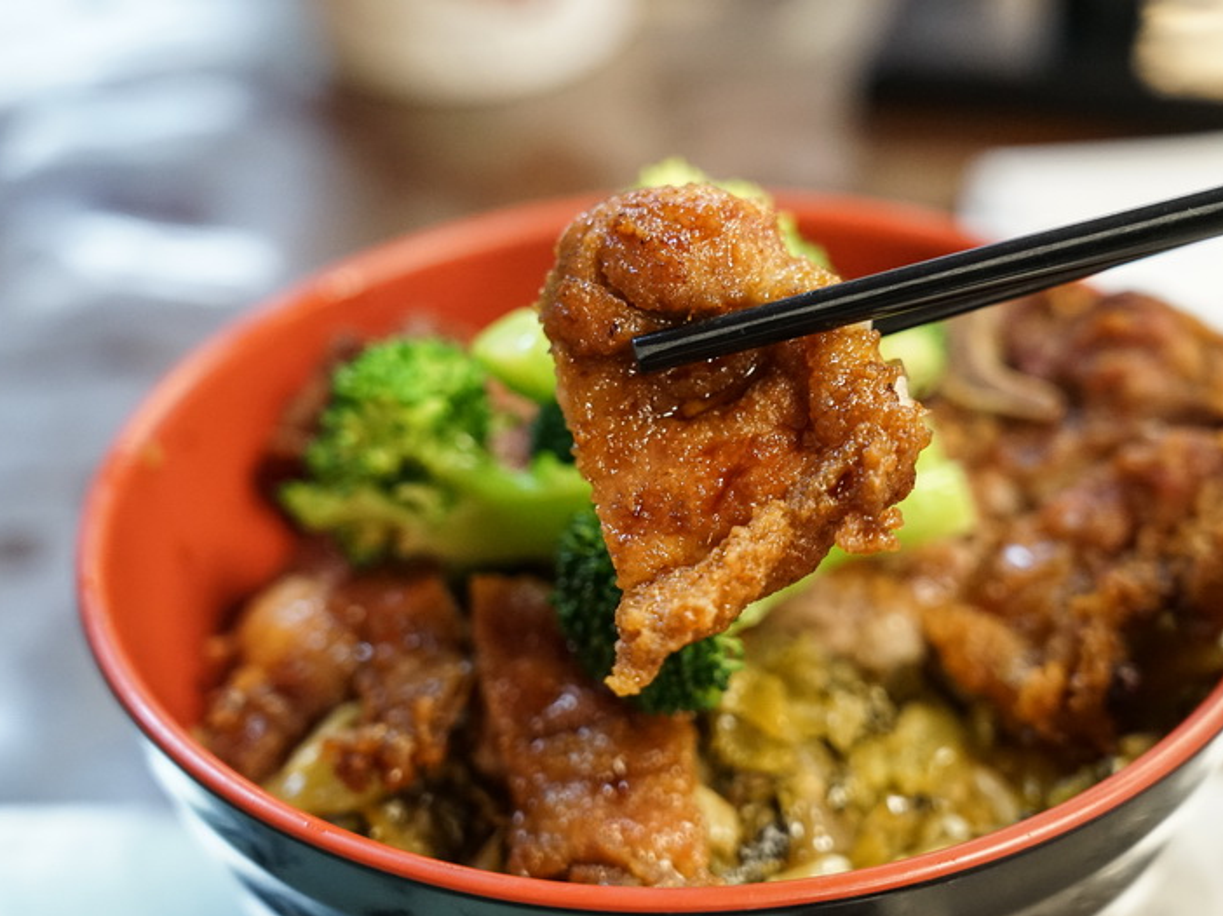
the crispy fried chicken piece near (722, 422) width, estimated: 0.048 m
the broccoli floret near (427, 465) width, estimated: 0.033 m
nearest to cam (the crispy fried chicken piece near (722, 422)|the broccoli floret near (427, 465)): The crispy fried chicken piece
